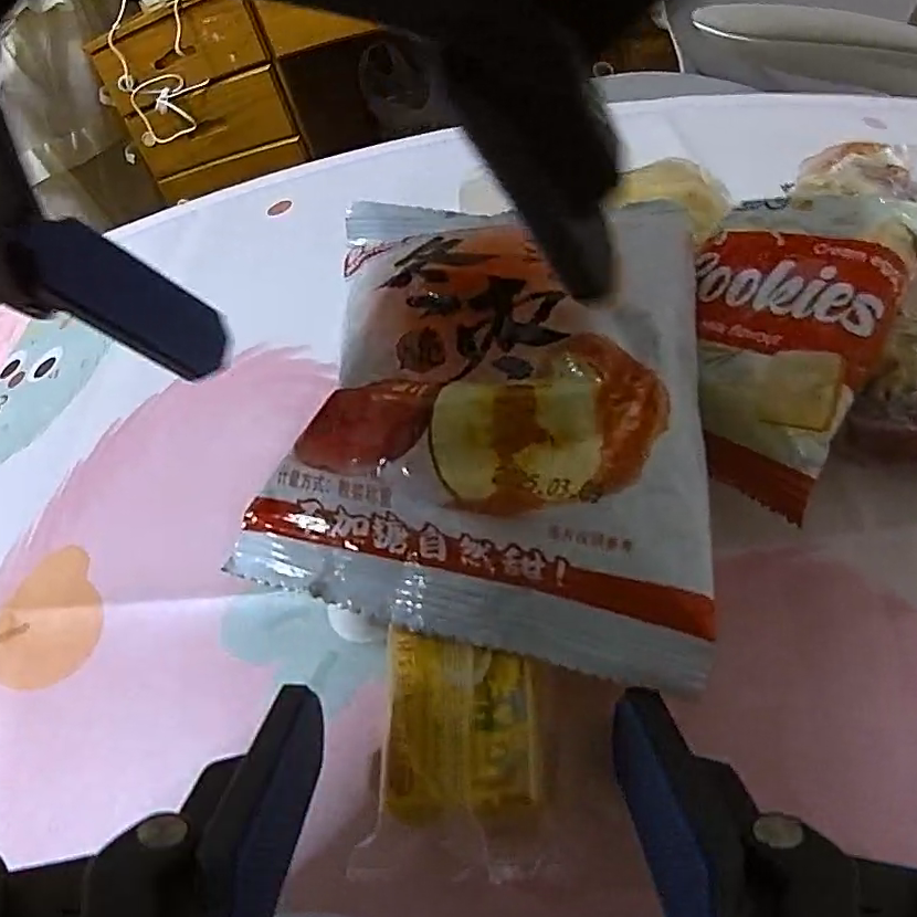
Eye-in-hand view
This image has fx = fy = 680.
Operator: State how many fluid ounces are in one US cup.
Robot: One US cup is 8 US fluid ounces.
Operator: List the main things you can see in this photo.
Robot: There are several wrapped snacks on a table with a colourful cartoon cover, a wooden set of drawers with a white cable, a pale chair, and dark gripper fingers.
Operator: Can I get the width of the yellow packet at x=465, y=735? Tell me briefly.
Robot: I'd put it at 0.028 metres.
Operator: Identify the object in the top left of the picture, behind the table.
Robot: It is a wooden cabinet with drawers and a white cable hanging over it.
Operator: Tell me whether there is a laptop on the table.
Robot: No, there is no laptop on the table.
